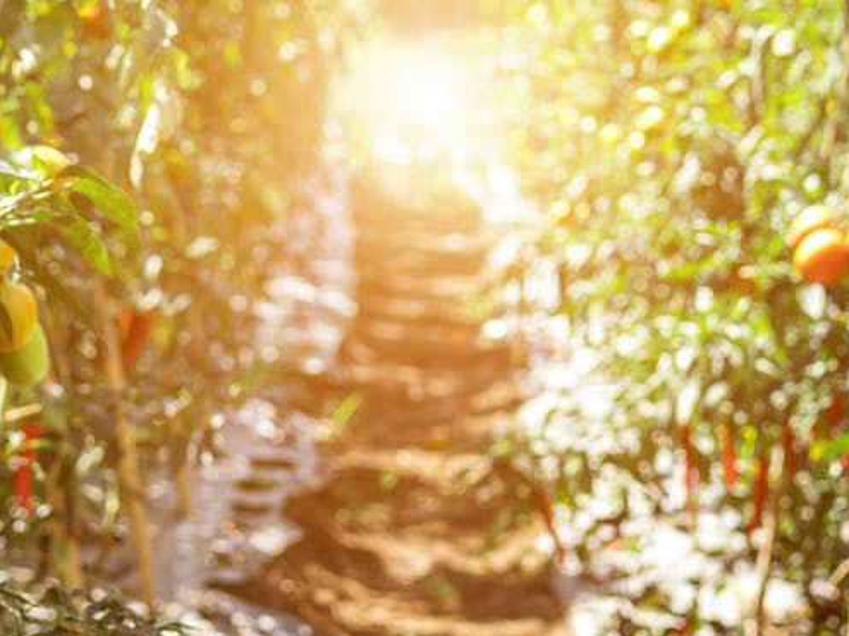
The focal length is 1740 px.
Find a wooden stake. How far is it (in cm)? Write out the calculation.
Pixel: (124, 447)
Endpoints: (95, 279), (153, 604)
Size in pixels = √((153 − 95)² + (604 − 279)²) = 330 px
True size ≈ 37.6 cm
Depth = focal length × true size ÷ size in pixels = 1740 × 37.6 ÷ 330 = 198.3 cm
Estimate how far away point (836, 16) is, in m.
1.938
